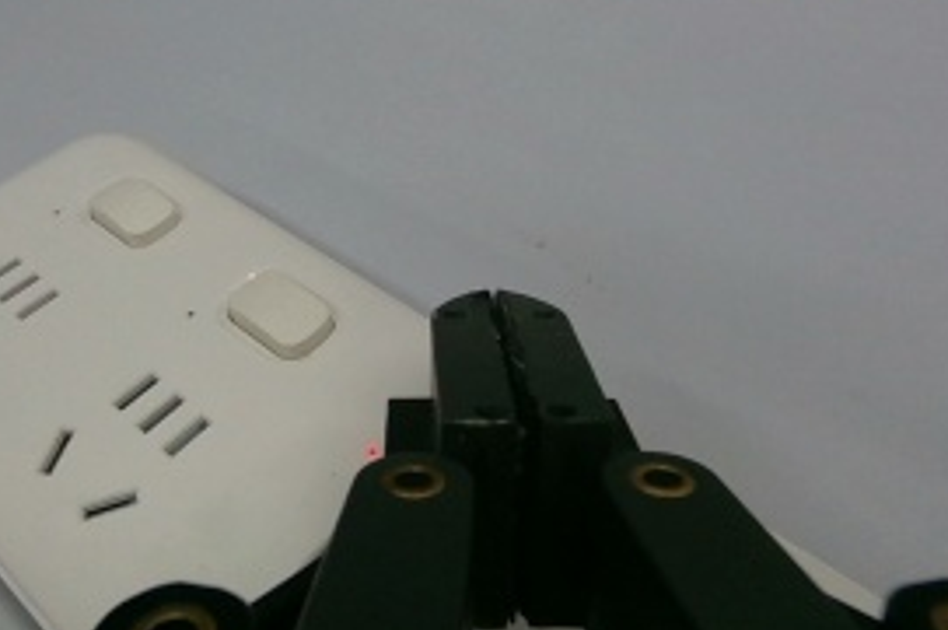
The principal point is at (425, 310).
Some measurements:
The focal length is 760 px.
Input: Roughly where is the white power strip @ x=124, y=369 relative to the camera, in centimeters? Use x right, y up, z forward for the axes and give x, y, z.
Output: [-4.8, -0.9, 12.1]
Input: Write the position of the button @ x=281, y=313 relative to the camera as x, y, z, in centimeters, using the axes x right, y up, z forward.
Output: [-2.4, 0.0, 12.5]
